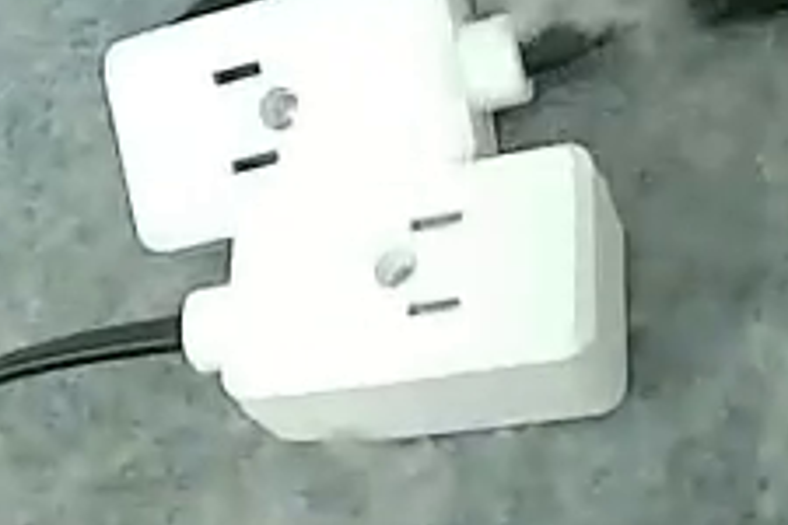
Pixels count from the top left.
how big is the white plug near x=446, y=302 lengthwise Answer: 5.8 cm
check: width of the white plug near x=446, y=302 < 5.4 cm? Write 1 for yes and 0 for no. Answer: 1
If I'm looking through this camera, how far away is the white plug near x=446, y=302? Answer: 19.4 cm
